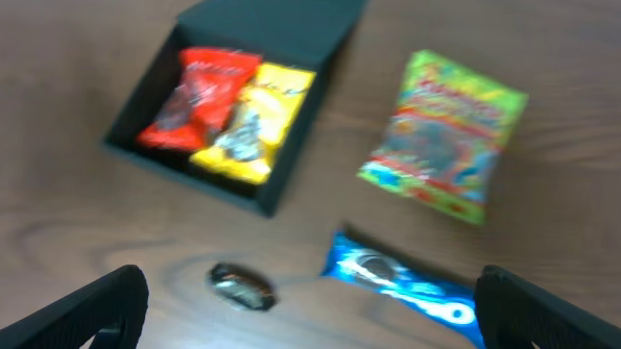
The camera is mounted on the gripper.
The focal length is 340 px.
Between the spot at pixel <60, 25> and the spot at pixel <224, 52>, what's closest to the camera?
Options: the spot at pixel <224, 52> | the spot at pixel <60, 25>
Answer: the spot at pixel <224, 52>
Do you think the spot at pixel <403, 122> or the spot at pixel <470, 329> is closer to the camera?
Options: the spot at pixel <470, 329> | the spot at pixel <403, 122>
Answer: the spot at pixel <470, 329>
Quick one: depth of the spot at pixel <280, 190>?
Options: 77 centimeters | 40 centimeters | 21 centimeters
Answer: 40 centimeters
